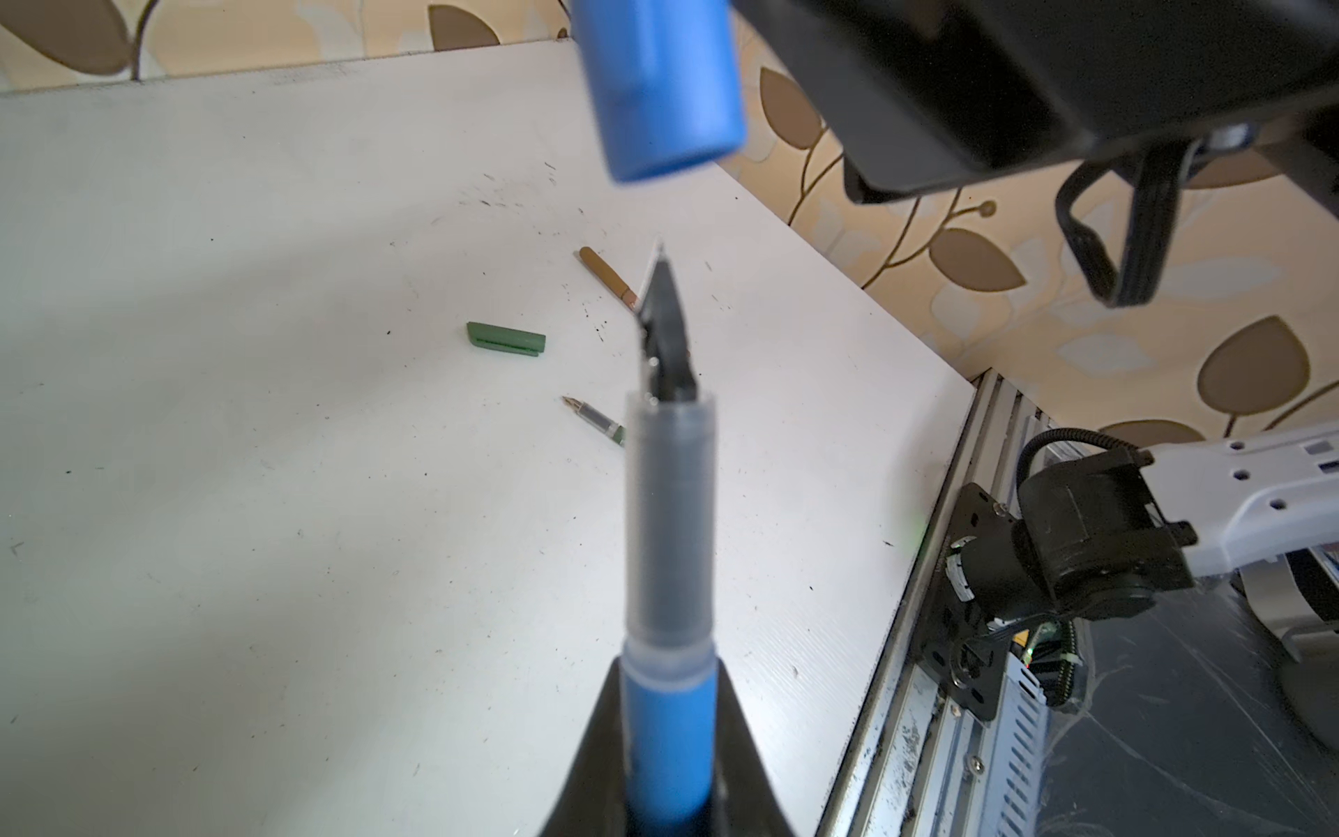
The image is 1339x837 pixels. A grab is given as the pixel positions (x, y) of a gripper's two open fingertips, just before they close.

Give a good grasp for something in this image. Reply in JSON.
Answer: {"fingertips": [[445, 326], [561, 357]]}

